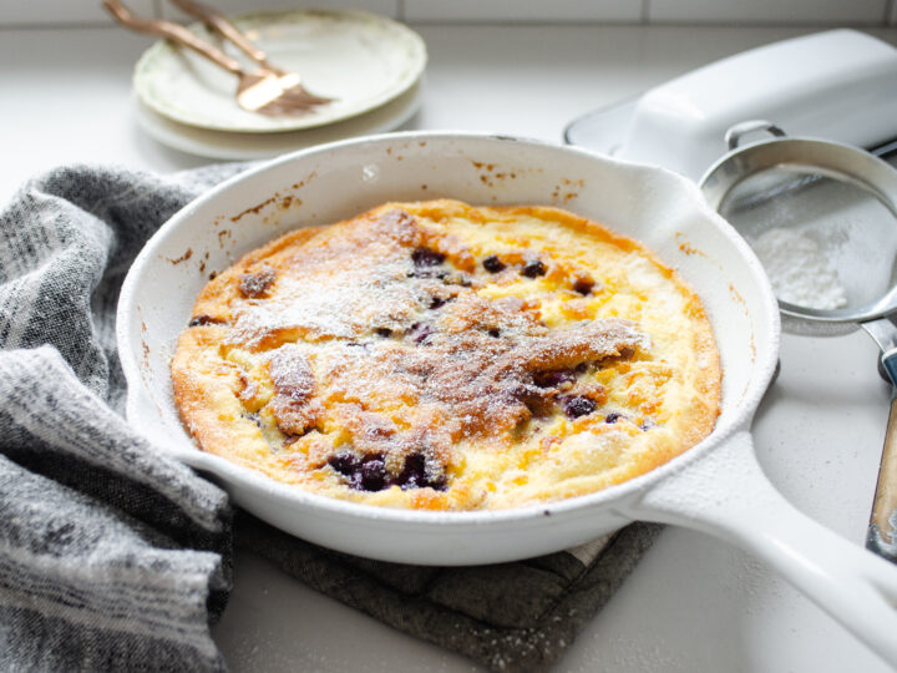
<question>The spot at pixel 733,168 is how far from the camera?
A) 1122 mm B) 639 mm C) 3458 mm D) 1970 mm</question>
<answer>B</answer>
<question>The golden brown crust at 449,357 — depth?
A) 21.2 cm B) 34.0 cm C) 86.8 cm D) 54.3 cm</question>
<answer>D</answer>
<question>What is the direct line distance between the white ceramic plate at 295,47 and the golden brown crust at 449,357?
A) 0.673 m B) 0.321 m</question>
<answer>B</answer>
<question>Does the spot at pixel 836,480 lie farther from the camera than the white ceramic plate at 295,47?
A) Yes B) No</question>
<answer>B</answer>
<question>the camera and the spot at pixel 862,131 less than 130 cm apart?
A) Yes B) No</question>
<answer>A</answer>
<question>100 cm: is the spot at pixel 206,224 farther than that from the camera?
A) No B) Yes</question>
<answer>A</answer>
